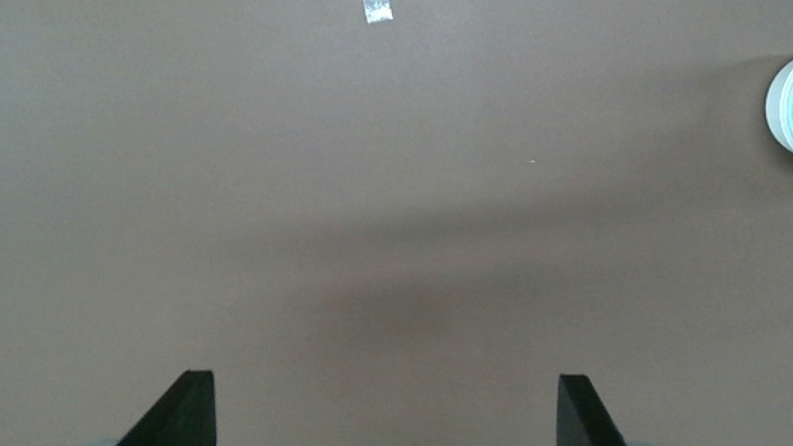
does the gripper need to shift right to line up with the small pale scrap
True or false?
false

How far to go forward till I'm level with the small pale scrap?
about 39.6 centimeters

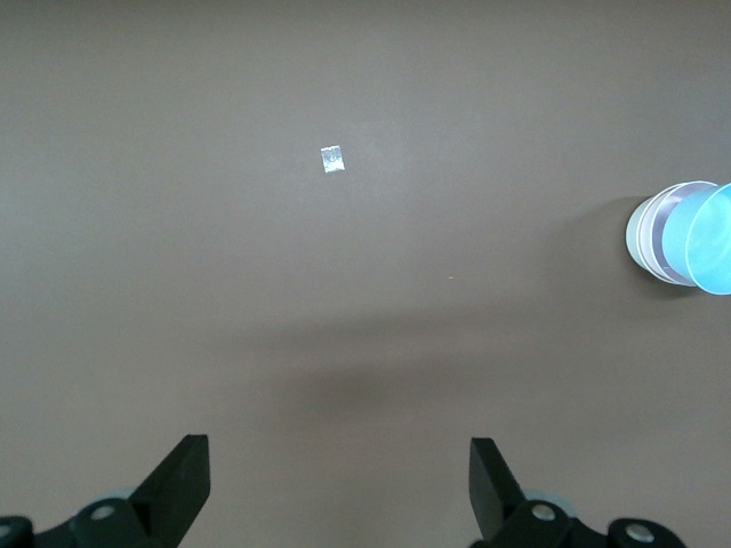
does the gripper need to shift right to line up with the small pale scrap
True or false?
false

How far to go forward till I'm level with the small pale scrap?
about 39.7 centimeters

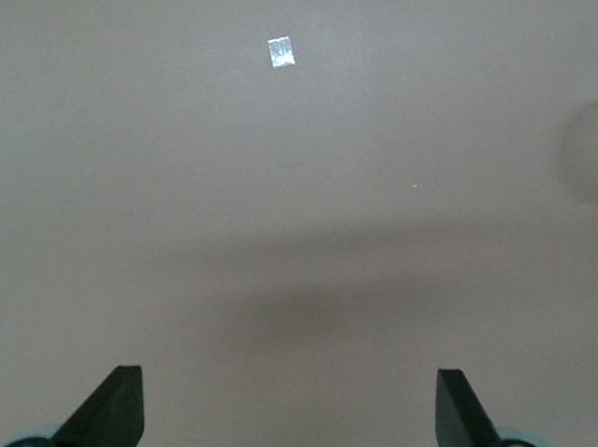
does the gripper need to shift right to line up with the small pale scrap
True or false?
false

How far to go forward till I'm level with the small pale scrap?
about 39.5 centimeters

